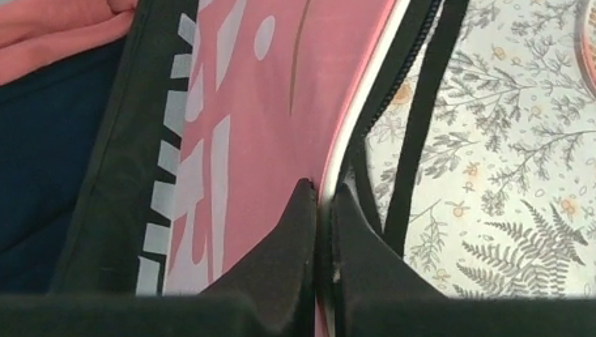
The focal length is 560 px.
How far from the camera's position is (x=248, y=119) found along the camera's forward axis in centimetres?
20.0

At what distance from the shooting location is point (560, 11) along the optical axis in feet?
1.85

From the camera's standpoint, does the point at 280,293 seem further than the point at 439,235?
No

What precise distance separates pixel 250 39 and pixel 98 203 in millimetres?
191

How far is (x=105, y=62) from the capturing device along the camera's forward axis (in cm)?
42.3

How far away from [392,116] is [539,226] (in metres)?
0.16

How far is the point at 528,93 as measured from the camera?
53.3cm

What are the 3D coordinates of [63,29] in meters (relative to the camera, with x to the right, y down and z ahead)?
(-0.171, -0.102, 0.415)

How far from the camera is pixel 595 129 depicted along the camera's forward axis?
1.739ft

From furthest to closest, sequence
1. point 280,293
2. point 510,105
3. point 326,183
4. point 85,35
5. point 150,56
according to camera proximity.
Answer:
point 510,105 > point 85,35 > point 150,56 > point 326,183 > point 280,293

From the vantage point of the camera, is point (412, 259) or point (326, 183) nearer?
point (326, 183)

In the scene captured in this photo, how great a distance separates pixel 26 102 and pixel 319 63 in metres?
0.32

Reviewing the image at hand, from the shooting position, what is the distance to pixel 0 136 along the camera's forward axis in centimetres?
40.0

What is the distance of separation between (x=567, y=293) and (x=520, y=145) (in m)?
0.14

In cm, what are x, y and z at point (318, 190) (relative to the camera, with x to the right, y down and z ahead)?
(0.5, 0.5, 13.3)

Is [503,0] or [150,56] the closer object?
[150,56]

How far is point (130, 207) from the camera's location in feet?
1.16

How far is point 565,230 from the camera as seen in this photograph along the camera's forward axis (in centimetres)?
49.8

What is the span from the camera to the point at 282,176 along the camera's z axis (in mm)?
169

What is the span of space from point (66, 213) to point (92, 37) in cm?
12.8

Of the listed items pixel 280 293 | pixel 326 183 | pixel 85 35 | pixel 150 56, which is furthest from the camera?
pixel 85 35

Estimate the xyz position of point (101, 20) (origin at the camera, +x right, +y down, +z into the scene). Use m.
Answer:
(-0.147, -0.112, 0.423)

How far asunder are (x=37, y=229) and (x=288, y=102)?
0.28m
